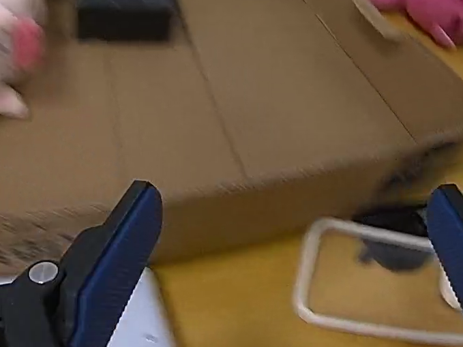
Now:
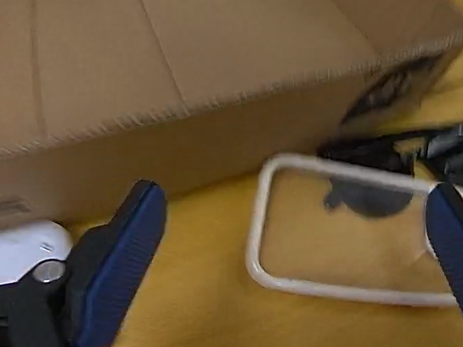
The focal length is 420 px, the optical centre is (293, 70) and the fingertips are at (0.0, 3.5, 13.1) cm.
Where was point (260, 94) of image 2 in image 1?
[310, 171]
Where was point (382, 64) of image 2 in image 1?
[412, 147]
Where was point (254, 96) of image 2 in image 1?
[305, 172]
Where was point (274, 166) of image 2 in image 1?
[318, 228]
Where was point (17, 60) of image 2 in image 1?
[100, 127]
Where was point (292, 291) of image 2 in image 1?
[335, 328]
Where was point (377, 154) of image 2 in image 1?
[405, 220]
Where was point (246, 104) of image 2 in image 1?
[298, 179]
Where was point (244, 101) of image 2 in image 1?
[296, 177]
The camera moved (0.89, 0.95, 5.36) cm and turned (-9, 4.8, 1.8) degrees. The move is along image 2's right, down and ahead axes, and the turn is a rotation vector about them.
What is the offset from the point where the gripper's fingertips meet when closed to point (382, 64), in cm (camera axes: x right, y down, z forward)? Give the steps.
Same point in image 1: (412, 147)
Lens distortion: too large to triangulate
Estimated depth: about 20.2 cm
Right of the camera = (x - centre x) * depth / focal length = (382 - 293) * 20.2 / 420 = 4.3 cm
Down from the camera = (y - centre y) * depth / focal length = (64 - 70) * 20.2 / 420 = -0.3 cm
From the fingertips = (right, down, depth) - fingertips = (4.3, -0.3, 20.2) - (0.0, 3.5, 13.1) = (4.3, -3.8, 7.1) cm
Between the fingers? no
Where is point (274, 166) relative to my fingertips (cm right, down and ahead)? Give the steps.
Same point in image 1: (318, 228)
Lens distortion: too large to triangulate
Estimated depth: about 22.7 cm
Right of the camera = (x - centre x) * depth / focal length = (274 - 293) * 22.7 / 420 = -1.0 cm
Down from the camera = (y - centre y) * depth / focal length = (166 - 70) * 22.7 / 420 = 5.2 cm
From the fingertips = (right, down, depth) - fingertips = (-1.0, 5.2, 22.7) - (0.0, 3.5, 13.1) = (-1.0, 1.7, 9.6) cm
Between the fingers? no
